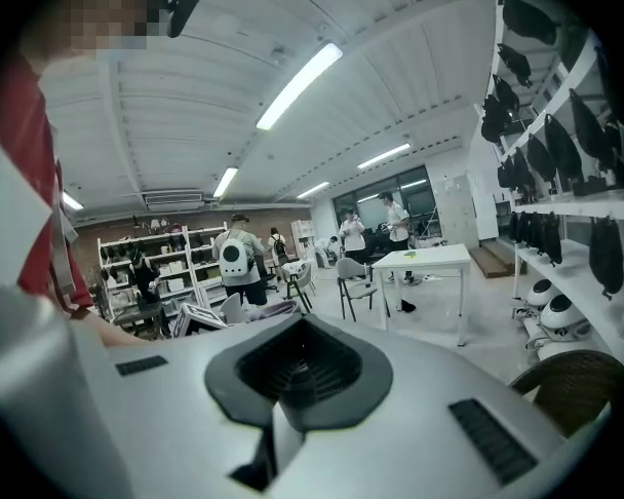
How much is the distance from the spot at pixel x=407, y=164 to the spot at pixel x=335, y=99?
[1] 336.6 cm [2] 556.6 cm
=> [1]
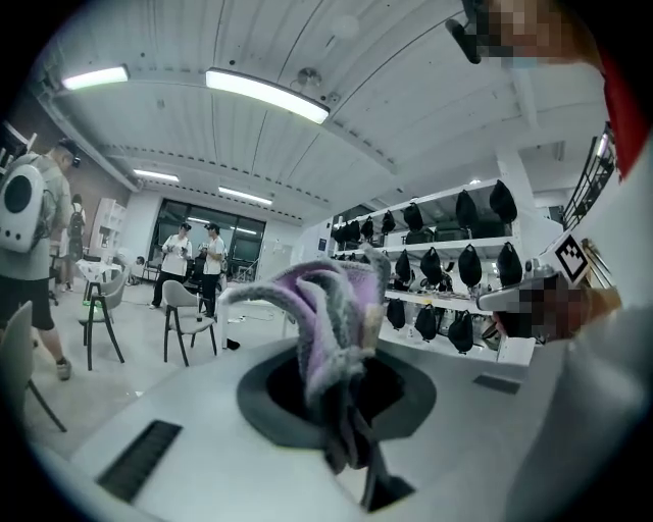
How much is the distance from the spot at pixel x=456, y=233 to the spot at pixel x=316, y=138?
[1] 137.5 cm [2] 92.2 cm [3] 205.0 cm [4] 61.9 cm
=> [3]
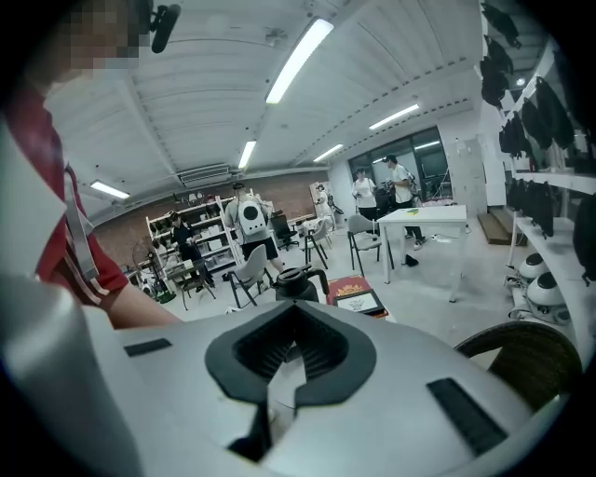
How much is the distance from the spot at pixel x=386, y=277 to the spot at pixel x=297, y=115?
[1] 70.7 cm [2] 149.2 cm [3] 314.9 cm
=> [3]
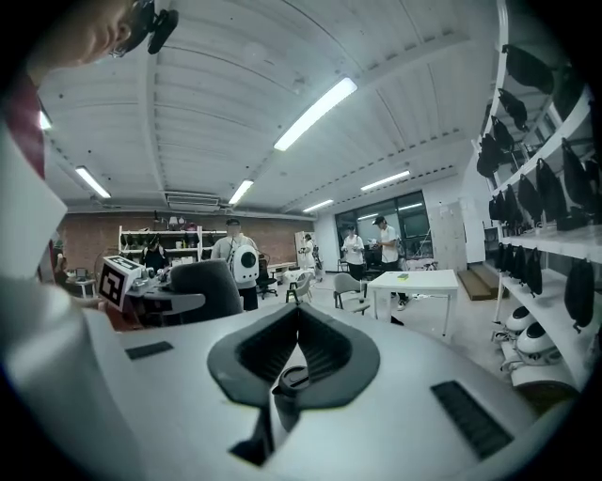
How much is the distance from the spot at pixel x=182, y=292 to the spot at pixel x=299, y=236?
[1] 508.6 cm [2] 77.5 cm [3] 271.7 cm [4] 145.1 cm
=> [1]
